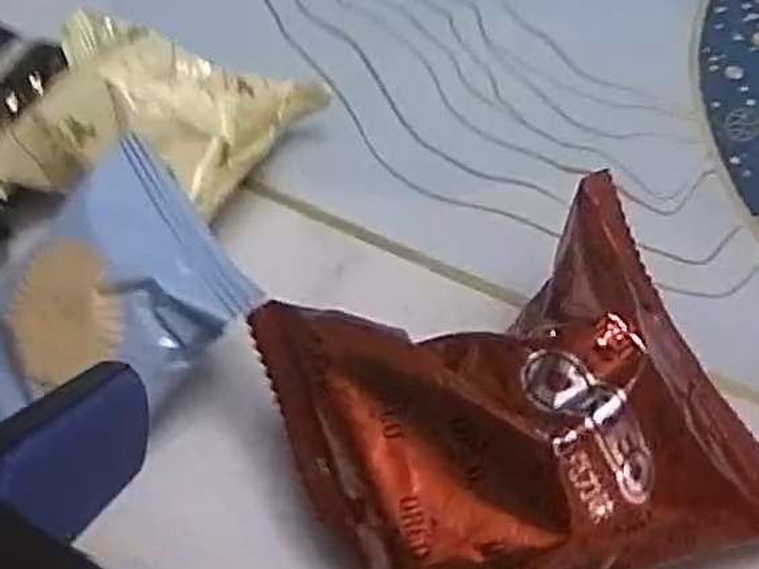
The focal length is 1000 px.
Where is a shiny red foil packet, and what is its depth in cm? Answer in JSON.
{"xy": [572, 446], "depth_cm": 17.1}
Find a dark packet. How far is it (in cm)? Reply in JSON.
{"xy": [7, 71], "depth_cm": 26.6}
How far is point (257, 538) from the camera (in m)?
0.206
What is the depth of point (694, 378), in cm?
19.5
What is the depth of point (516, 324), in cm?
22.4
